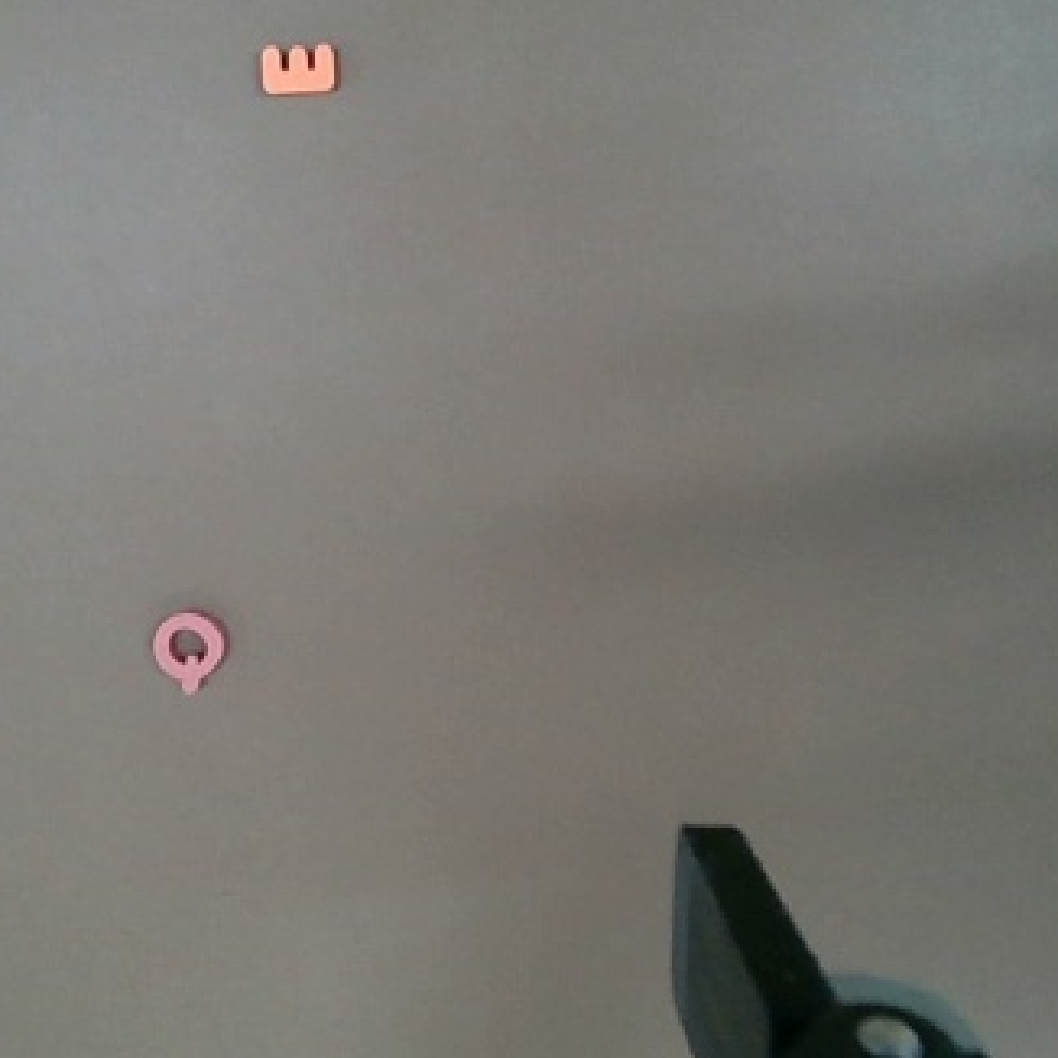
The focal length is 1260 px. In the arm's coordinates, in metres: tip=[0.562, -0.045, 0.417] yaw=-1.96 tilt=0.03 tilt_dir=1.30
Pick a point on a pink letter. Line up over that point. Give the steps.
Pink letter: pixel (186, 650)
Spot straight below the gripper: (391, 460)
Gap right in the picture ≈ -0.099 m
Gap up in the picture ≈ -0.089 m
Picture right, in the arm's axes = (cos(yaw), sin(yaw)) = (cos(-1.96), sin(-1.96)) = (-0.379, -0.925)
Picture up, in the arm's axes = (-sin(yaw), cos(yaw)) = (0.925, -0.379)
Move = gap right · picture right + gap up · picture up = -0.099 · (-0.379, -0.925) + (-0.089) · (0.925, -0.379) = (-0.045, 0.125) m
New position = tip + move = (0.562, -0.045) + (-0.045, 0.125) = (0.517, 0.080) m
Distance to move = √((-0.045)² + 0.125²) = 0.133 m
Already lined up (within 0.02 m)? 0.133 ≥ 0.02, so no
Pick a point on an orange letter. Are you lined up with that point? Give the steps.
Orange letter: pixel (300, 69)
Spot straight below the gripper: (391, 460)
Gap right in the picture ≈ -0.037 m
Gap up in the picture ≈ 0.177 m
Picture right, in the arm's axes = (cos(yaw), sin(yaw)) = (cos(-1.96), sin(-1.96)) = (-0.379, -0.925)
Picture up, in the arm's axes = (-sin(yaw), cos(yaw)) = (0.925, -0.379)
Move = gap right · picture right + gap up · picture up = -0.037 · (-0.379, -0.925) + 0.177 · (0.925, -0.379) = (0.178, -0.033) m
New position = tip + move = (0.562, -0.045) + (0.178, -0.033) = (0.740, -0.078) m
Distance to move = √(0.178² + (-0.033)²) = 0.181 m
Lined up (within 0.02 m)? 0.181 ≥ 0.02, so no
